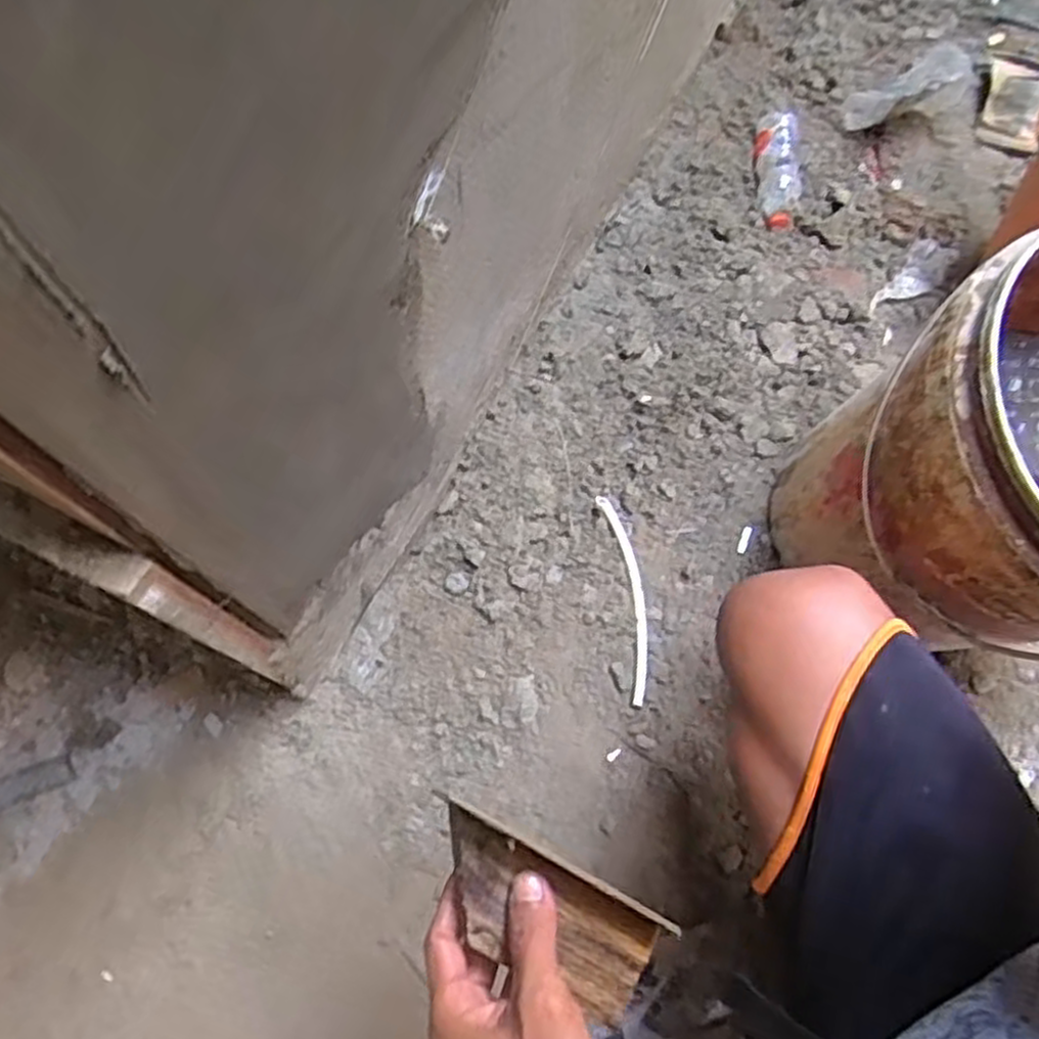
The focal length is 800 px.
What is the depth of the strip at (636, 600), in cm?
81.5
